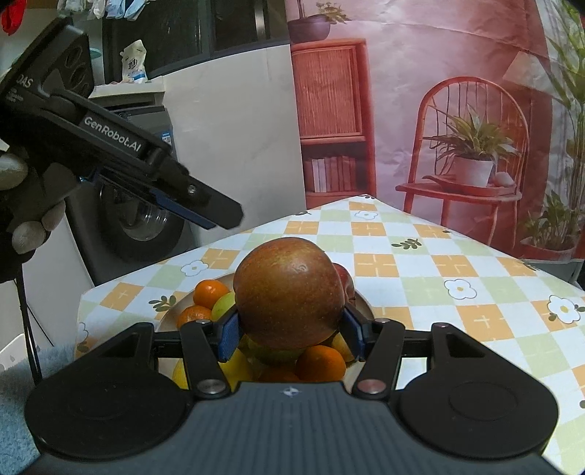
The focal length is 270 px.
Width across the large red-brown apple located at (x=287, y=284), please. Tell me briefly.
About 4.9 cm.
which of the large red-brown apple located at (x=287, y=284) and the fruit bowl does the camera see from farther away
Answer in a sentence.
I think the fruit bowl.
